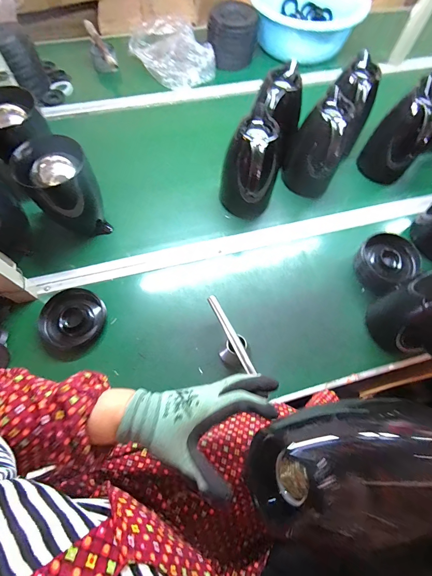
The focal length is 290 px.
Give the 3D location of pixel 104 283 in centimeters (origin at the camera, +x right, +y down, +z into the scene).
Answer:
(-24.2, -1.0, 62.7)

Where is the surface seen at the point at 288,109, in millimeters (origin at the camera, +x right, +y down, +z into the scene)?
(167, -412, 668)

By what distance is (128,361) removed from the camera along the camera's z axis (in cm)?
56.8

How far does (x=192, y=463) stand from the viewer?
0.292m

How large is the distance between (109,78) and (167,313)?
847 millimetres

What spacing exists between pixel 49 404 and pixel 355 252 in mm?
650

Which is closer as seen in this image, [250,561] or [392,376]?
[250,561]

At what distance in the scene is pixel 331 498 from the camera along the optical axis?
0.313m

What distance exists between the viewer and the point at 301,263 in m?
0.670

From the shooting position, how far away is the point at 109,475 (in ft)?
1.240

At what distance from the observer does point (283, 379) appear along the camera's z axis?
55.4cm

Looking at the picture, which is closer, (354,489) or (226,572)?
(354,489)

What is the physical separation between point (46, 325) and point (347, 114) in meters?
0.753

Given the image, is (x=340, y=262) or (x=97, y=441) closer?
(x=97, y=441)

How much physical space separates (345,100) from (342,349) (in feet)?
1.740

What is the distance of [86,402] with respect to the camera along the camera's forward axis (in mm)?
305

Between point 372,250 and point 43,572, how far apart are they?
27.30 inches

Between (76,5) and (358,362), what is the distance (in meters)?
1.811

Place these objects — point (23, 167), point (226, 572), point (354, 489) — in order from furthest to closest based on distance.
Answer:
1. point (23, 167)
2. point (226, 572)
3. point (354, 489)

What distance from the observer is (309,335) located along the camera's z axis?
0.604 m

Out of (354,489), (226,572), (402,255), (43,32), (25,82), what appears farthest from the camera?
(43,32)

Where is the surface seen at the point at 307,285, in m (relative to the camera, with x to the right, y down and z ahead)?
(0.207, -0.006, 0.652)

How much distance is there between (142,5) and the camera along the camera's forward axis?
4.354ft
